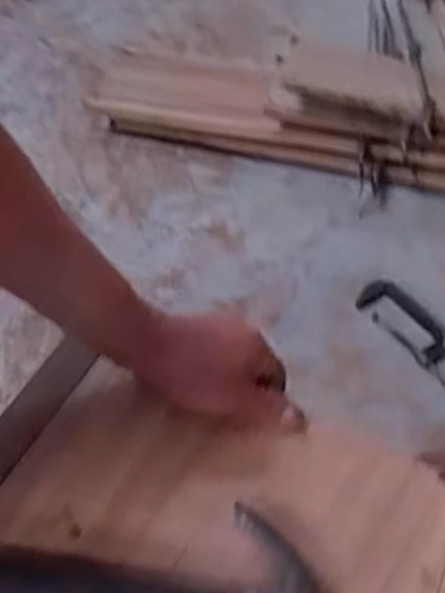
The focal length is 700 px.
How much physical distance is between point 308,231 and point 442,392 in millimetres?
524

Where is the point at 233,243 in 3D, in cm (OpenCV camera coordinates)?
(2.7, -12.0, 163.5)

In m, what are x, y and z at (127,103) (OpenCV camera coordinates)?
(-0.229, -0.469, 1.780)

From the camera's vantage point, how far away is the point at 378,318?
1.509 metres

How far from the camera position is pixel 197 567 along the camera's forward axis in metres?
0.424

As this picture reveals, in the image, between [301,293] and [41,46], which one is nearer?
[301,293]

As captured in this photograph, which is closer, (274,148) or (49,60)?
(274,148)

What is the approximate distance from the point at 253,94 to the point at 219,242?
386 millimetres

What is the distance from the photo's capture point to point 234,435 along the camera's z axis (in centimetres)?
47.4

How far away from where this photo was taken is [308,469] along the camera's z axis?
0.461 metres

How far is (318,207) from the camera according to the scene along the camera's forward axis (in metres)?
1.698

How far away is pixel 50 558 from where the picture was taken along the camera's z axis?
421 millimetres

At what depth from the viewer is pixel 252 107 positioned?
67.85 inches

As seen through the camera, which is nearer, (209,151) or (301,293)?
(301,293)

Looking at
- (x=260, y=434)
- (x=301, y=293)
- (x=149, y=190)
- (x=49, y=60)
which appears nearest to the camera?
(x=260, y=434)

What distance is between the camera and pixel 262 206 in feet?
5.748

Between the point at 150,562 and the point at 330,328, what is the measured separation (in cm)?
117.2

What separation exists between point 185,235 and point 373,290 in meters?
0.461

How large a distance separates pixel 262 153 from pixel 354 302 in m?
0.479

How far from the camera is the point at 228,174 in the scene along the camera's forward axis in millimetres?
1761

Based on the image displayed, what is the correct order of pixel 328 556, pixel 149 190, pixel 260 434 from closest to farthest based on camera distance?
pixel 328 556
pixel 260 434
pixel 149 190

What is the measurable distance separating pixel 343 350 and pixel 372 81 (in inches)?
26.95

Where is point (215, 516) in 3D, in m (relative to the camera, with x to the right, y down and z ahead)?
(-0.004, 0.141, 0.442)
